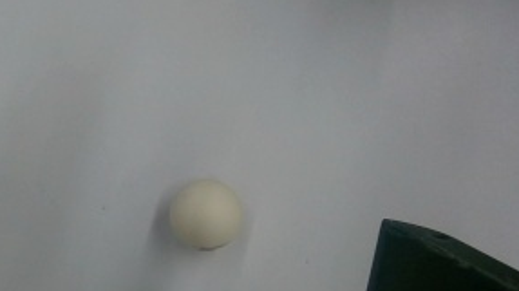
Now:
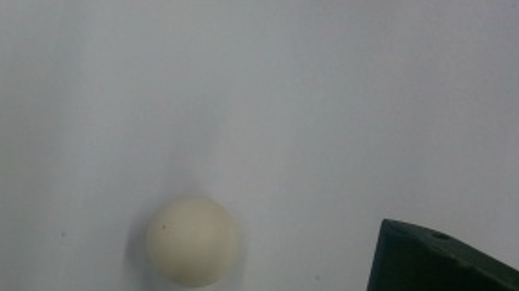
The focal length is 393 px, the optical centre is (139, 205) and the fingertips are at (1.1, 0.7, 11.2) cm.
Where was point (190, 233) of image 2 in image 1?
[202, 204]
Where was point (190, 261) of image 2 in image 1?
[201, 226]
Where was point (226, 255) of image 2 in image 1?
[231, 227]
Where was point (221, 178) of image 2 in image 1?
[232, 175]
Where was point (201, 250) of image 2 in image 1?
[210, 218]
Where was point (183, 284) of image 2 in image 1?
[195, 247]
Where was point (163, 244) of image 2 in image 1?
[181, 215]
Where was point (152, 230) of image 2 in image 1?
[173, 204]
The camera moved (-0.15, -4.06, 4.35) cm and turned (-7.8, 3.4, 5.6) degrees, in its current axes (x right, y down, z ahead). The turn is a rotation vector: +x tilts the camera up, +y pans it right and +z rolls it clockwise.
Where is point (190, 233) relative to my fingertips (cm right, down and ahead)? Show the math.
Match in image 1: (202, 204)
Lens distortion: small
Corrected for the turn = (202, 204) rotated by (7.8, -3.4, -5.6) degrees = (176, 145)
Disparity in y = 145 − 233 = -88 px
Pixels from centre = 145 − 205 = -60 px
Depth = (focal length × move down − pixels from centre × move ahead) / disparity = (393 × (-4.06) − (-60) × 4.35) / (-88) = (-1595.58 − (-261)) / (-88) = -1334.58 / (-88) = 15.2 cm
Right of the camera = (x − centre x) × depth / focal length = (190 − 139) × 15.2 / 393 = 2.0 cm
Down from the camera = (y − centre y) × depth / focal length = (233 − 205) × 15.2 / 393 = 1.1 cm
From the fingertips = (right, down, depth) − fingertips = (2.0, 1.1, 15.2) − (1.1, 0.7, 11.2) = (0.9, 0.4, 4.0) cm
Between the fingers? no
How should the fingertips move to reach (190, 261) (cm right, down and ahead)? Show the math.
Match in image 1: (201, 226)
Lens distortion: small
Corrected for the turn = (201, 226) rotated by (7.8, -3.4, -5.6) degrees = (177, 168)
Disparity in y = 168 − 261 = -93 px
Pixels from centre = 168 − 205 = -37 px
Depth = (focal length × move down − pixels from centre × move ahead) / disparity = (393 × (-4.06) − (-37) × 4.35) / (-93) = (-1595.58 − (-160.95)) / (-93) = -1434.63 / (-93) = 15.4 cm
Right of the camera = (x − centre x) × depth / focal length = (190 − 139) × 15.4 / 393 = 2.0 cm
Down from the camera = (y − centre y) × depth / focal length = (261 − 205) × 15.4 / 393 = 2.2 cm
From the fingertips = (right, down, depth) − fingertips = (2.0, 2.2, 15.4) − (1.1, 0.7, 11.2) = (0.9, 1.5, 4.2) cm
Between the fingers? no
